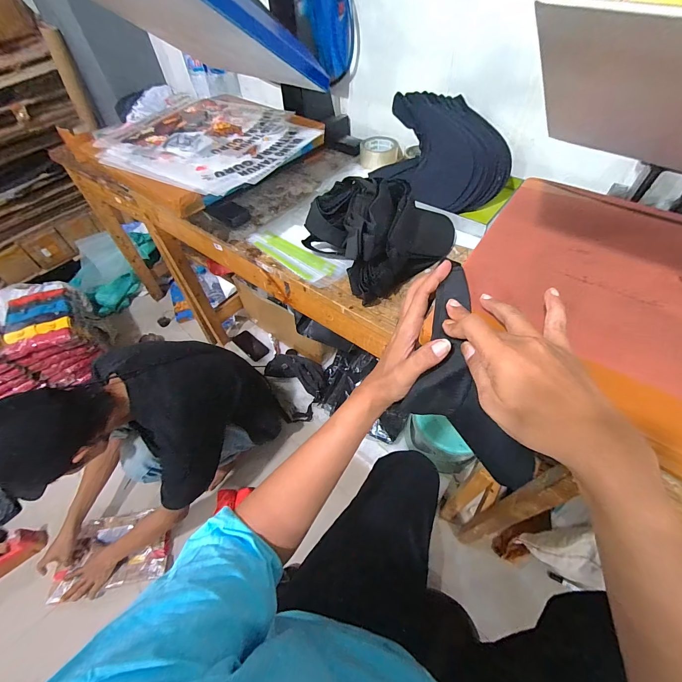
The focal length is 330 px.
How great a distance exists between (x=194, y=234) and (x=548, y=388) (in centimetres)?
83.4

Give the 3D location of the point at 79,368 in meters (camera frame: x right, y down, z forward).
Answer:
(-0.945, 0.100, 1.185)

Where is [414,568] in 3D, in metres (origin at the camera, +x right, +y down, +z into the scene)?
(0.124, 0.385, 0.555)

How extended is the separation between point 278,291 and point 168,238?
20.17 inches

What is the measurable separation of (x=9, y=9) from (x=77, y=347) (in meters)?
1.29

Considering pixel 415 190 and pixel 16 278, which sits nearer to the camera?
pixel 415 190

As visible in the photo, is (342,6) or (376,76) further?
(376,76)

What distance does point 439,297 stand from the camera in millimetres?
383

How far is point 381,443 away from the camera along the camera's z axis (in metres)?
1.10

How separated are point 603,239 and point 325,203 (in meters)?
0.42

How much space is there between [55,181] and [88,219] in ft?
0.69

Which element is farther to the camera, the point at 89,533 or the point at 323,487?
the point at 89,533

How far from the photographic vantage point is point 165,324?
1.54 meters

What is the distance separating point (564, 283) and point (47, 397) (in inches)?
33.42

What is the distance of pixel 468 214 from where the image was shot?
76.0 centimetres

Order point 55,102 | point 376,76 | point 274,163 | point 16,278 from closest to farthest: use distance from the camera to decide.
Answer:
1. point 274,163
2. point 376,76
3. point 55,102
4. point 16,278

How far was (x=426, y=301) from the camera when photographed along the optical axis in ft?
1.28

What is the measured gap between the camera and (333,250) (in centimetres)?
67.2

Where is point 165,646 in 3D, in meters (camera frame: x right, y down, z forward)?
(-0.116, 0.202, 0.217)

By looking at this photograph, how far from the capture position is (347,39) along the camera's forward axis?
77.6cm

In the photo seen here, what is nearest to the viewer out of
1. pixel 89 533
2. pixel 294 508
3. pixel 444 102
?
pixel 294 508

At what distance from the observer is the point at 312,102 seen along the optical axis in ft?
2.76

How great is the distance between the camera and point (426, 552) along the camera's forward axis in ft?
1.90
